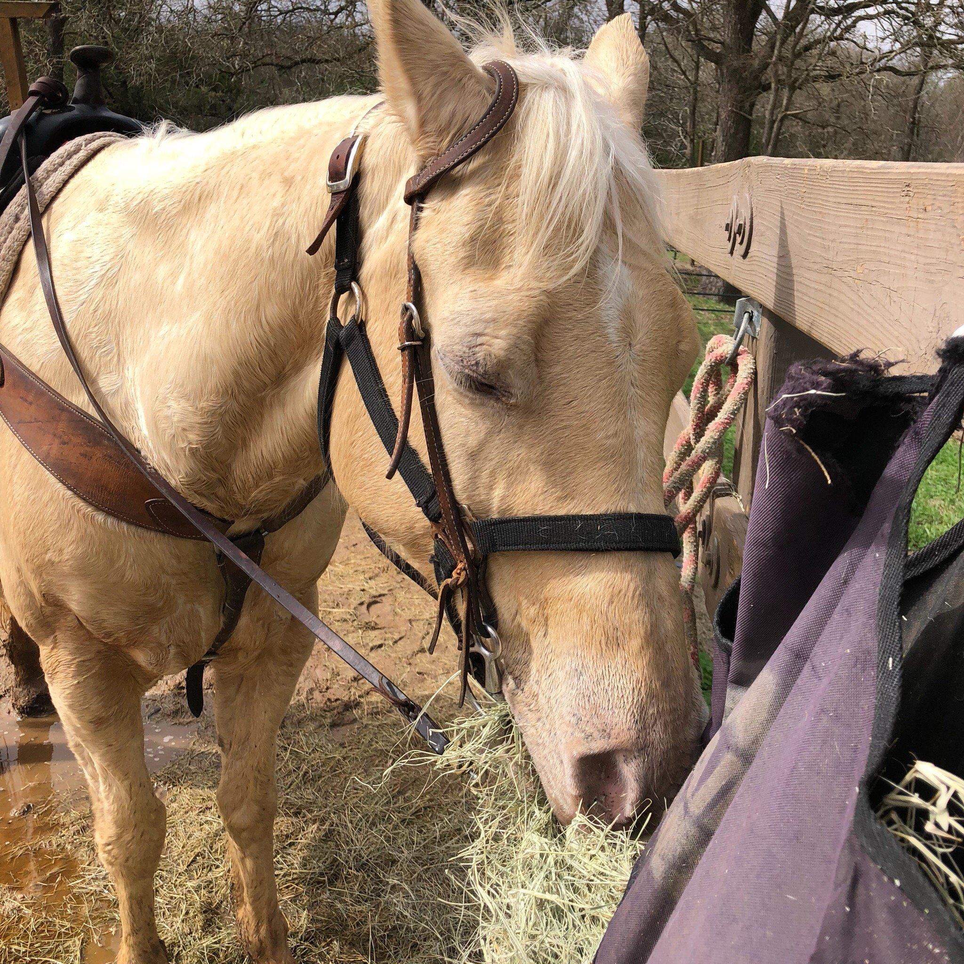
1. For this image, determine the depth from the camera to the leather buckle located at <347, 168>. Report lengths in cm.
Approximately 87.2 cm
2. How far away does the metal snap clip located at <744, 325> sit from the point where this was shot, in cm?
Approximately 94.6 cm
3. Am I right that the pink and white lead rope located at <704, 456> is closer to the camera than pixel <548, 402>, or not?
No
